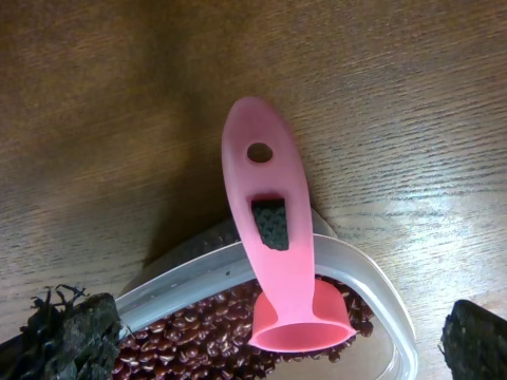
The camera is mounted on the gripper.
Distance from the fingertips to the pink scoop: 44 mm.
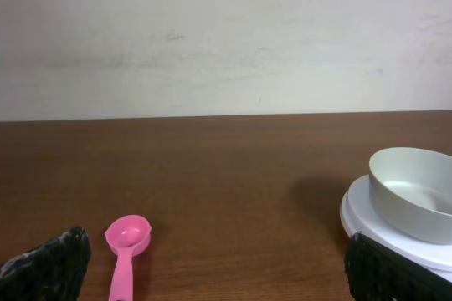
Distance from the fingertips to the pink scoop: 237 mm.
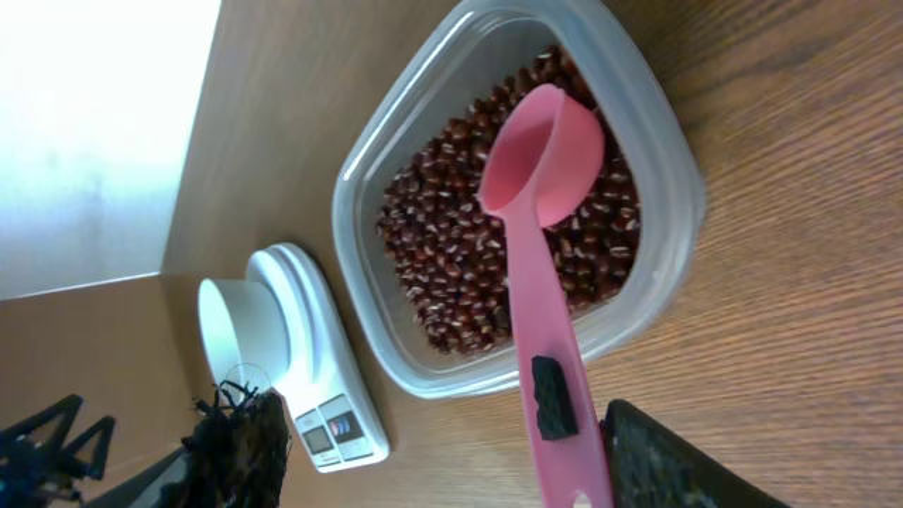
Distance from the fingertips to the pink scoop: 90 mm.
